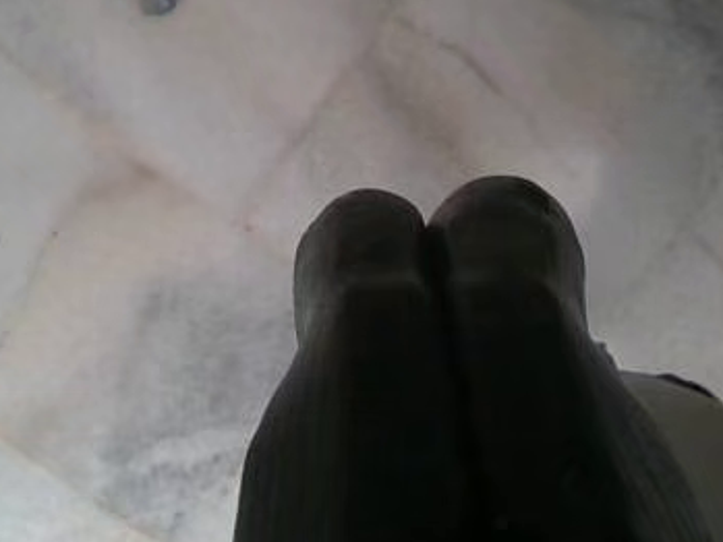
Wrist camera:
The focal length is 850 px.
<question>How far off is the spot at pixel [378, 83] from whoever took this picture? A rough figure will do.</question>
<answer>607 millimetres</answer>
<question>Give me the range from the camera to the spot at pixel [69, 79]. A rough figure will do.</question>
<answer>610 millimetres</answer>
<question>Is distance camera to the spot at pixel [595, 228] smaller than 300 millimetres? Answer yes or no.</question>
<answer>no</answer>
